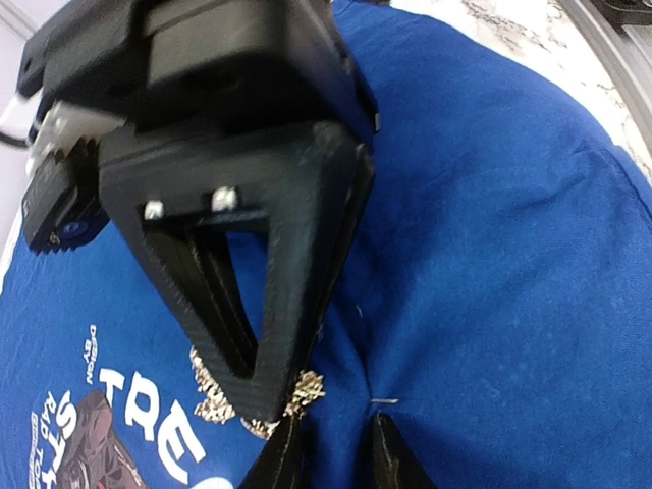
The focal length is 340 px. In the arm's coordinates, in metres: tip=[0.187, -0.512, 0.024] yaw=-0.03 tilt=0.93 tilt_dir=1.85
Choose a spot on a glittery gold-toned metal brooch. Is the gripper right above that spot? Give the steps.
Glittery gold-toned metal brooch: at (214, 410)
Where the gripper would land: (345, 428)
Gap right in the picture ~ -0.057 m
Gap up in the picture ~ 0.003 m
Picture right, in the arm's axes = (cos(yaw), sin(yaw)) = (cos(-0.03), sin(-0.03)) = (1.000, -0.030)
Picture up, in the arm's axes = (-sin(yaw), cos(yaw)) = (0.030, 1.000)
Move = gap right * picture right + gap up * picture up = -0.057 * (1.000, -0.030) + 0.003 * (0.030, 1.000) = (-0.057, 0.005) m
Target = tip + move = (0.187, -0.512) + (-0.057, 0.005) = (0.130, -0.507) m
Distance to move = sqrt((-0.057)**2 + 0.005**2) = 0.057 m
Lined up (within 0.02 m)? 0.057 >= 0.02, so no
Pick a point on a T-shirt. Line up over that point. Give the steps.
T-shirt: at (490, 311)
Where the gripper would land: (345, 428)
Gap right in the picture ~ 0.048 m
Gap up in the picture ~ 0.031 m
Picture right, in the arm's axes = (cos(yaw), sin(yaw)) = (cos(-0.03), sin(-0.03)) = (1.000, -0.030)
Picture up, in the arm's axes = (-sin(yaw), cos(yaw)) = (0.030, 1.000)
Move = gap right * picture right + gap up * picture up = 0.048 * (1.000, -0.030) + 0.031 * (0.030, 1.000) = (0.049, 0.030) m
Target = tip + move = (0.187, -0.512) + (0.049, 0.030) = (0.236, -0.482) m
Distance to move = sqrt(0.049**2 + 0.030**2) = 0.057 m
Lined up to begin with (within 0.02 m)? 0.057 >= 0.02, so no
